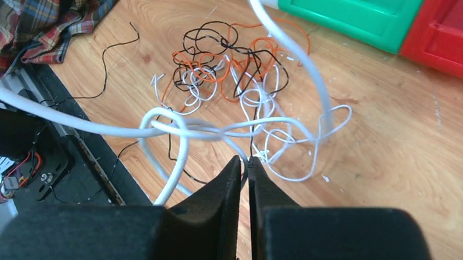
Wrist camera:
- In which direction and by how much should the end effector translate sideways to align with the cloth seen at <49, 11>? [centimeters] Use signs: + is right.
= -30.8
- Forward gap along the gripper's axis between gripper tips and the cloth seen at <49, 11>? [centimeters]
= 30.6
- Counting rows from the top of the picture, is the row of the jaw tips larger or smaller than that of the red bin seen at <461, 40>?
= larger
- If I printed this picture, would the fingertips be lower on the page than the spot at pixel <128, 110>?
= yes
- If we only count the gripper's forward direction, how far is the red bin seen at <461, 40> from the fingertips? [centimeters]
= 7.7
